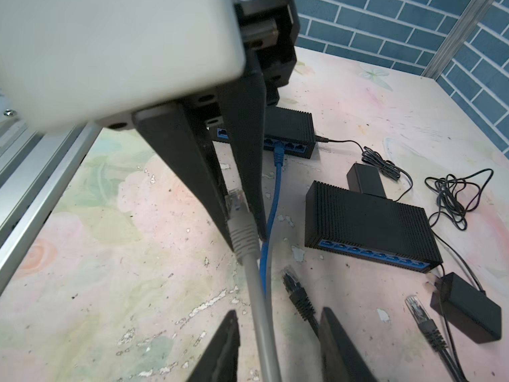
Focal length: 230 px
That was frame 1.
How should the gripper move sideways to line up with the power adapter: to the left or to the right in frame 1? right
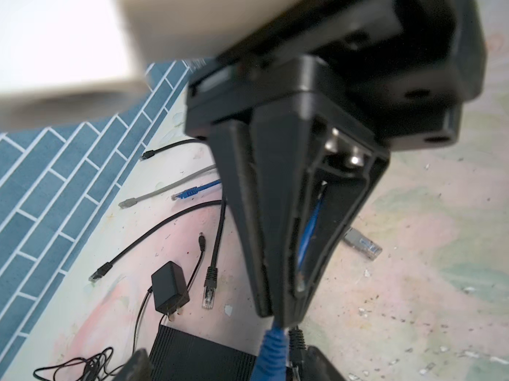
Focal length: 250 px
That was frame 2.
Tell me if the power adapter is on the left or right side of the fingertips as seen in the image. left
